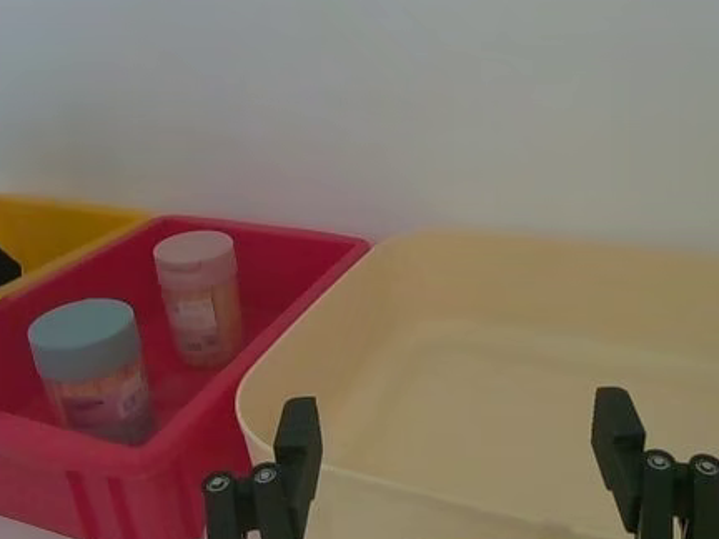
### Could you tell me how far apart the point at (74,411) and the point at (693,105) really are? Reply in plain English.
That's roughly 38.4 cm.

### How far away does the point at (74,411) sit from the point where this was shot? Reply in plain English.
Depth: 34.0 cm.

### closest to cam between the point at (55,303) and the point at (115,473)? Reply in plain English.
the point at (115,473)

